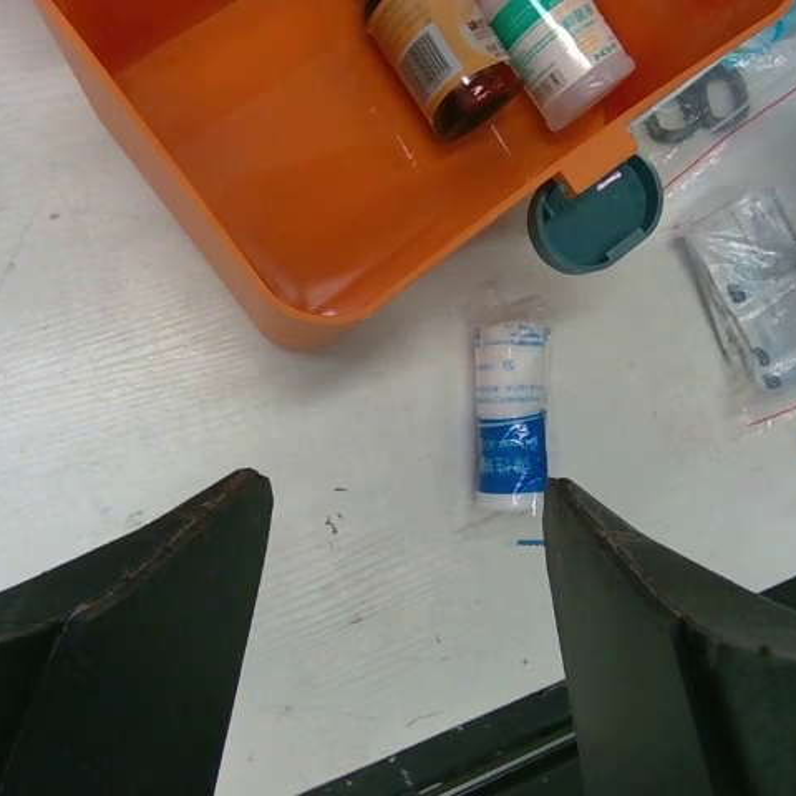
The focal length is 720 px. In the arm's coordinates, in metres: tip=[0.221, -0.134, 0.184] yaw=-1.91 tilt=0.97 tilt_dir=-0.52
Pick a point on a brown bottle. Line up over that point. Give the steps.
Brown bottle: pixel (468, 70)
Where the gripper would land: (317, 467)
Gap right in the picture: about 0.054 m
Gap up in the picture: about 0.163 m
Picture right, in the arm's axes = (cos(yaw), sin(yaw)) = (cos(-1.91), sin(-1.91)) = (-0.333, -0.943)
Picture up, in the arm's axes = (-sin(yaw), cos(yaw)) = (0.943, -0.333)
Move = gap right * picture right + gap up * picture up = 0.054 * (-0.333, -0.943) + 0.163 * (0.943, -0.333) = (0.136, -0.105) m
Target = tip + move = (0.221, -0.134) + (0.136, -0.105) = (0.357, -0.239) m
Distance to move = sqrt(0.136^2 + (-0.105)^2) = 0.172 m
Lined up already (within 0.02 m)? 0.172 >= 0.02, so no
